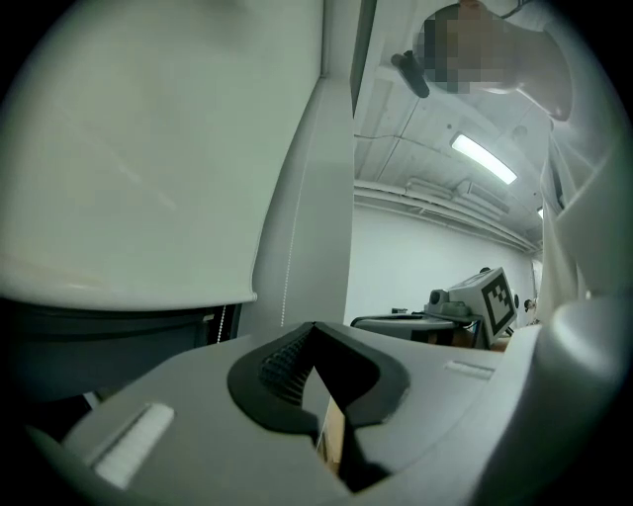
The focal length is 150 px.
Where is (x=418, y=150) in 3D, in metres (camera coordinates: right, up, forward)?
(1.235, 1.190, 1.353)

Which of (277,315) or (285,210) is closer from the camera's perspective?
(277,315)

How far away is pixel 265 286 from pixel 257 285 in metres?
0.019

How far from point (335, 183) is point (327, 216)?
0.368ft

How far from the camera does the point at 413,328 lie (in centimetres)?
11.8

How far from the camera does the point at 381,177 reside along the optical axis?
189.1 cm

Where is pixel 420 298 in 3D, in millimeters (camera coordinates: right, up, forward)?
(1484, -672, 1772)

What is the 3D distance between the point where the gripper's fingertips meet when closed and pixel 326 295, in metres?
0.205

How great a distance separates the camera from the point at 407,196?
1680mm

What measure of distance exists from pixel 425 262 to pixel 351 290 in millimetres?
1219

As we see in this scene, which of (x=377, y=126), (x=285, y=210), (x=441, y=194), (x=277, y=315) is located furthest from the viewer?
(x=441, y=194)

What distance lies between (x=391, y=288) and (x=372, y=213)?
1.082 metres

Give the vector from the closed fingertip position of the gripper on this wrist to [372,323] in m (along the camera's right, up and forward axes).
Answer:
(0.051, -0.020, 0.027)

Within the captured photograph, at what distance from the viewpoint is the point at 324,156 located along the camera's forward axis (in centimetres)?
42.3

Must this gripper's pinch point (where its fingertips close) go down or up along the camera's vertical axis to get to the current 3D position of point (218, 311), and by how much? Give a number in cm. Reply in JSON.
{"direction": "down", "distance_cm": 7.3}

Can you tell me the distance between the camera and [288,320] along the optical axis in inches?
11.58

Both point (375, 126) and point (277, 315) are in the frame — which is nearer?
point (277, 315)

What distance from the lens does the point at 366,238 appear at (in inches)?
78.07

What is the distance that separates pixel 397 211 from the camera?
202.0cm

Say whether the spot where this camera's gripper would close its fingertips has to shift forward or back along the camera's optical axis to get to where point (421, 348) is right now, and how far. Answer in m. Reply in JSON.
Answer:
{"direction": "back", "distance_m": 0.056}

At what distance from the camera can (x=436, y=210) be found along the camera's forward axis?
5.794ft

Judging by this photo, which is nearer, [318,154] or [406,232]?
[318,154]

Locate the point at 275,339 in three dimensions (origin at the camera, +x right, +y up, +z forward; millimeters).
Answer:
(-24, -54, 81)

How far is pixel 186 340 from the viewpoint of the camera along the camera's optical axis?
186 millimetres

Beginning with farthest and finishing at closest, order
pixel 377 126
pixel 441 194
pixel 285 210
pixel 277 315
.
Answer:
pixel 441 194 → pixel 377 126 → pixel 285 210 → pixel 277 315

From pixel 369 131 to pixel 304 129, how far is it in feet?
4.409

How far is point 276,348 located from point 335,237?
0.977 ft
